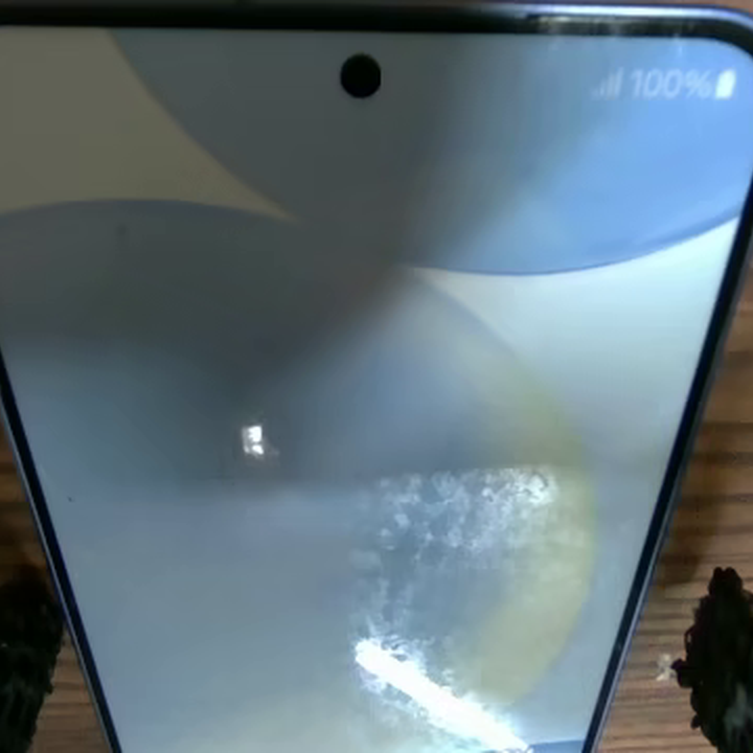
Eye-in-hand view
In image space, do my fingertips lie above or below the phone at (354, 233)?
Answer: below
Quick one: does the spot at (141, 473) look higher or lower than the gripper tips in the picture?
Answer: higher
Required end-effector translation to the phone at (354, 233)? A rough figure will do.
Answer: left 0.00 metres; up 0.06 metres; back 0.00 metres
